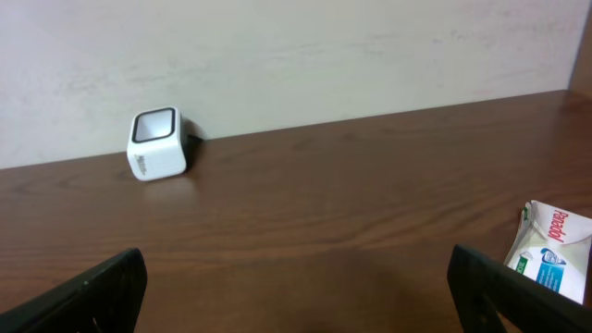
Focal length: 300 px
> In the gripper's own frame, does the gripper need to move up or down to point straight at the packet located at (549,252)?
It's down.
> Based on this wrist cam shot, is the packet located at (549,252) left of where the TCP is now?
no
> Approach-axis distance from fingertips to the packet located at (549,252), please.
126 mm in the pointing direction.
